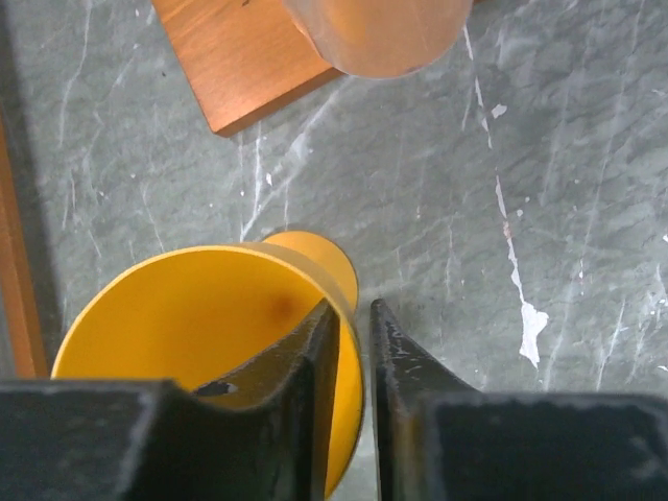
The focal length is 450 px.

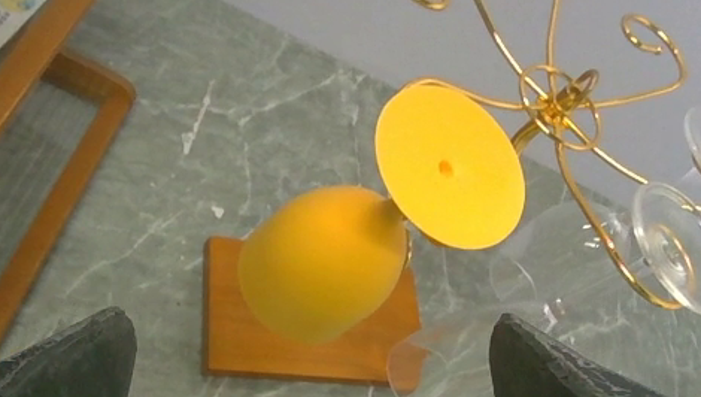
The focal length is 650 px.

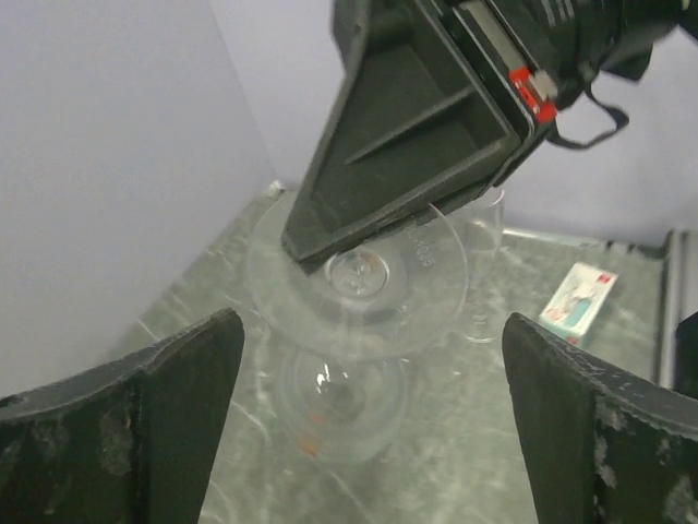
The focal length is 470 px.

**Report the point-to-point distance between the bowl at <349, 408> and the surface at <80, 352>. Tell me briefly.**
Around 39.7 cm.

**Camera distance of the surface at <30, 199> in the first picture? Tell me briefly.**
It's 33.0 cm away.

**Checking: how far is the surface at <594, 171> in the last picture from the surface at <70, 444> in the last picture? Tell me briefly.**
That's roughly 69.3 cm.

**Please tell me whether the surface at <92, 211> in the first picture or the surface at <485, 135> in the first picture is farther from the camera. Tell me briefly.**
The surface at <92, 211> in the first picture is deeper.

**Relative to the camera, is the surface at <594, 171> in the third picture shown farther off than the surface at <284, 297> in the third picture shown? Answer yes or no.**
Yes

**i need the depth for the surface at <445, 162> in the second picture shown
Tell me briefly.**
Maybe 27.7 cm.

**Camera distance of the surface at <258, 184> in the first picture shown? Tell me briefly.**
The depth is 29.0 cm.

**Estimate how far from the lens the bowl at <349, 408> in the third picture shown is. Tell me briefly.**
I'd estimate 55.9 cm.

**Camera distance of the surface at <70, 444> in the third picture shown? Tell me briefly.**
7.3 cm from the camera.

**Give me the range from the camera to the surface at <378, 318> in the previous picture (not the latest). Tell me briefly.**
Depth: 59.9 cm.

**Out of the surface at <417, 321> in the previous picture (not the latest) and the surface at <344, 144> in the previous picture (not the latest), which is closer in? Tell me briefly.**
That's the surface at <417, 321> in the previous picture (not the latest).

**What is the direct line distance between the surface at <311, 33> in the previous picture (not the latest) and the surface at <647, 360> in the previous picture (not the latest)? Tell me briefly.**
My estimate is 57.6 cm.

